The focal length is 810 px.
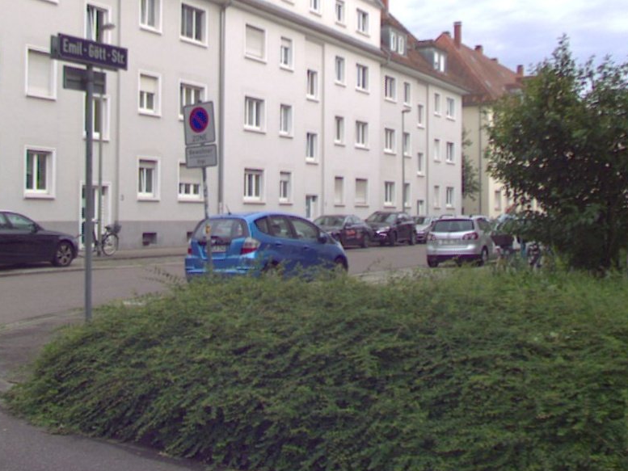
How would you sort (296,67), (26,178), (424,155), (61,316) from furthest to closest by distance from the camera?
(424,155) → (296,67) → (26,178) → (61,316)

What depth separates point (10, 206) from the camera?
2361cm

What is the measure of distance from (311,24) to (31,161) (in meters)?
18.9

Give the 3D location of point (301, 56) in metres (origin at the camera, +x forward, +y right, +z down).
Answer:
(38.83, -0.63, -8.43)

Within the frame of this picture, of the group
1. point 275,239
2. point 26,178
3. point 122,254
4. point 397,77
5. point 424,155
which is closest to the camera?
point 275,239

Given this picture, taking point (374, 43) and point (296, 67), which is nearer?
point (296, 67)

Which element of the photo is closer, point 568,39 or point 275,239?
point 568,39

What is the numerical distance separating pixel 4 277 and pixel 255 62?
1947 cm

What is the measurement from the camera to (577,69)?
42.5 feet

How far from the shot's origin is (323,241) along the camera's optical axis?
15.7m

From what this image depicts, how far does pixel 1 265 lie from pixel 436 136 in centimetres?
4081

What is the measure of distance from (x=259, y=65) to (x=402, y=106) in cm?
1694

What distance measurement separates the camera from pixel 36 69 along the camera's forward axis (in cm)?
2462

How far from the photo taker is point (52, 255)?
19.7m

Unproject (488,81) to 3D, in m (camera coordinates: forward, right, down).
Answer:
(72.45, 15.19, -13.26)

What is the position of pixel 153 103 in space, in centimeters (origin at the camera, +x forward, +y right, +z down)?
(2972, -605, -482)

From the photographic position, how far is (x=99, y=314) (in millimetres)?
12283

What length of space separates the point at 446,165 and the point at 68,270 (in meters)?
40.4

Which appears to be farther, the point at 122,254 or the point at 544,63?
the point at 122,254

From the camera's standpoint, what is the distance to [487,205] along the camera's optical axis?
65862 mm

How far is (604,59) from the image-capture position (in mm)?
13310

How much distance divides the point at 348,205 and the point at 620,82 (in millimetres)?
30472

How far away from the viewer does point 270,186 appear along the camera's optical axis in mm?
36442
